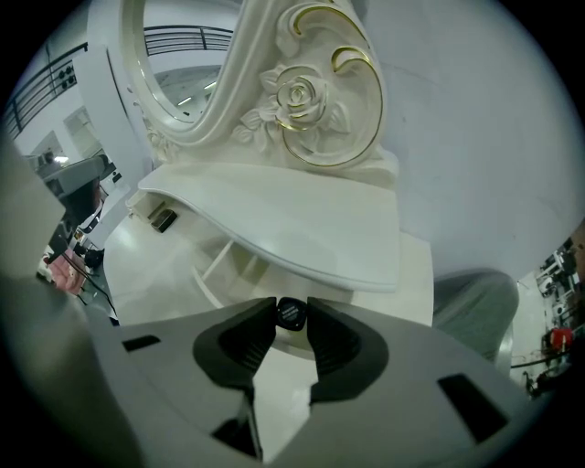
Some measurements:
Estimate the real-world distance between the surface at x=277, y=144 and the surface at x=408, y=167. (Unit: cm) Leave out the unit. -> 17.7
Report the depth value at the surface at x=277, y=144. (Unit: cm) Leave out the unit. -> 17.4
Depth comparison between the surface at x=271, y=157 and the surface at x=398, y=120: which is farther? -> surface at x=271, y=157
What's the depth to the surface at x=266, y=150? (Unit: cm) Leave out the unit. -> 19.1
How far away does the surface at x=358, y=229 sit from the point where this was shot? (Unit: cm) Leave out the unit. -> 12.6
